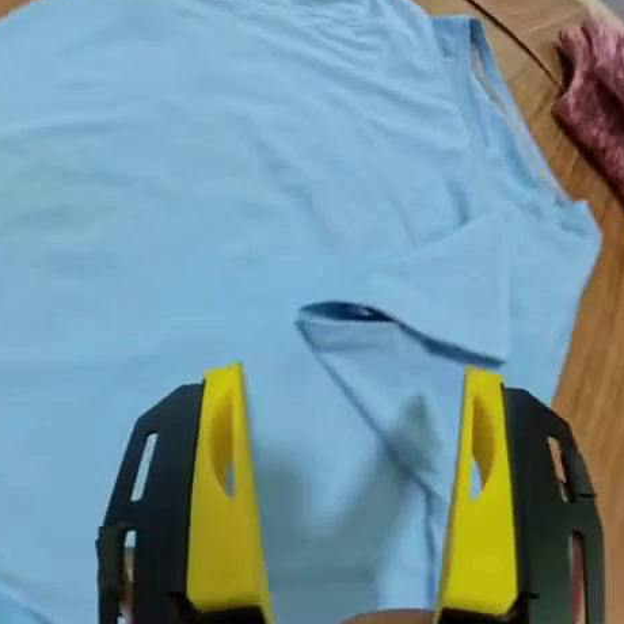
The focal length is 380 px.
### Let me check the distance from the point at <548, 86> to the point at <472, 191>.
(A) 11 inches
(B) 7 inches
A

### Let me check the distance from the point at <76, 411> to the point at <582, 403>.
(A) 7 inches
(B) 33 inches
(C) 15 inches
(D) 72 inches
C

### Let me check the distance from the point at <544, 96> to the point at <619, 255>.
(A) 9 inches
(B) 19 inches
A

